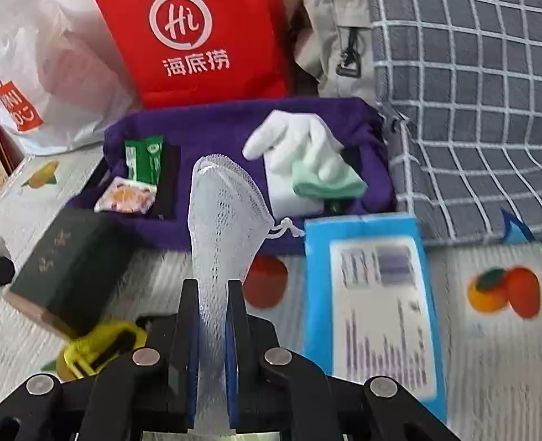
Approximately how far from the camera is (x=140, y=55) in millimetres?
413

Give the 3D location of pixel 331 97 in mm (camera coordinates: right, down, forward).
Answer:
(80, -151, 403)

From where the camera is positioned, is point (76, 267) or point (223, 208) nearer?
point (223, 208)

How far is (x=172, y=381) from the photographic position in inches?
2.78

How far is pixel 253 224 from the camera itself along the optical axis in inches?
5.12

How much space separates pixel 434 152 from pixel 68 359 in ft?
1.35

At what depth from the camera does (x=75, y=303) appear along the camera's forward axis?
252 mm

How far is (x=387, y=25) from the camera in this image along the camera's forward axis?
0.29 m

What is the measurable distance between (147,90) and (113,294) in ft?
1.03

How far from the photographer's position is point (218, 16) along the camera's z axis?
0.36m

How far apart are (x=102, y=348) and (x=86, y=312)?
0.04m

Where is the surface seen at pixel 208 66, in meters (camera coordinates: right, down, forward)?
(-0.079, -0.205, 0.415)

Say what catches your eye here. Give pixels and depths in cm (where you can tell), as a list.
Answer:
- grey checked cushion [476,91]: 31.2 cm
- red paper bag [199,30]: 37.5 cm
- bed [509,380]
- beige pouch [338,30]: 37.1 cm
- blue packet [371,303]: 20.8 cm

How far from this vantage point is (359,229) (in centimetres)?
24.4

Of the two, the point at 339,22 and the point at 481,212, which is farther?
the point at 339,22

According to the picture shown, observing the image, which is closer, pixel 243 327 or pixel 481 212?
pixel 243 327

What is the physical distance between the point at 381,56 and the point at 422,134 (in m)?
0.10

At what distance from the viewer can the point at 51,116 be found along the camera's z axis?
1.329ft
